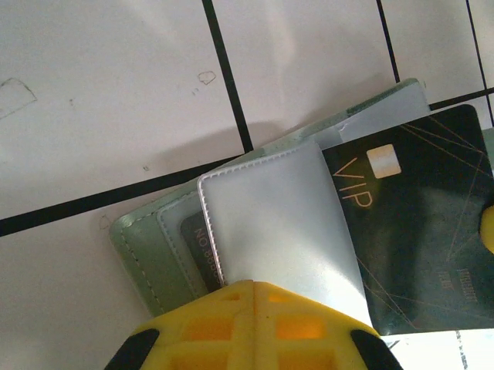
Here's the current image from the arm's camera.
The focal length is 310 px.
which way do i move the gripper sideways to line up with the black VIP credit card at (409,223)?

Right

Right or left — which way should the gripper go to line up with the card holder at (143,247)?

Left

